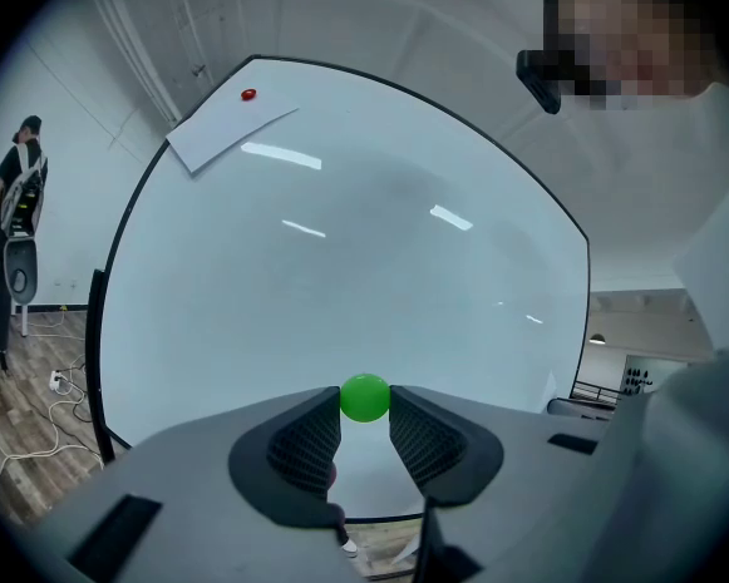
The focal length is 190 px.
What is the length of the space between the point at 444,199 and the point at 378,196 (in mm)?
115

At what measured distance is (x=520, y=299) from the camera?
30.7 cm

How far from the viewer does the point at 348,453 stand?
8.85 inches

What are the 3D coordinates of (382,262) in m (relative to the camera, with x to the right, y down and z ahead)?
(0.023, -0.039, 0.251)

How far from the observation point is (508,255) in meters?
0.305

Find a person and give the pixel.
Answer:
(1,225)

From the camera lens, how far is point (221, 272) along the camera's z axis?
0.680 ft

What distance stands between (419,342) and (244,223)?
28.7 centimetres

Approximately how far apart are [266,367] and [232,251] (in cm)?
15.3

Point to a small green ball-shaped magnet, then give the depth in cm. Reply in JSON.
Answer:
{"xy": [364, 396], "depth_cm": 10.7}

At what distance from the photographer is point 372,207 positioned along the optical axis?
252 millimetres

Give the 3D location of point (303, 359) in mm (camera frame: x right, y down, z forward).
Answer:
(-77, 85, 224)

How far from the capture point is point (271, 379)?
0.700ft

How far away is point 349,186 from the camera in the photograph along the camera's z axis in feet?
0.808

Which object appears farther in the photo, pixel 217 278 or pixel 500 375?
pixel 500 375

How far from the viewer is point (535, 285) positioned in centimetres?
32.1

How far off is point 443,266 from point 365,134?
0.246m

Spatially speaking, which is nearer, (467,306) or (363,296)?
(363,296)
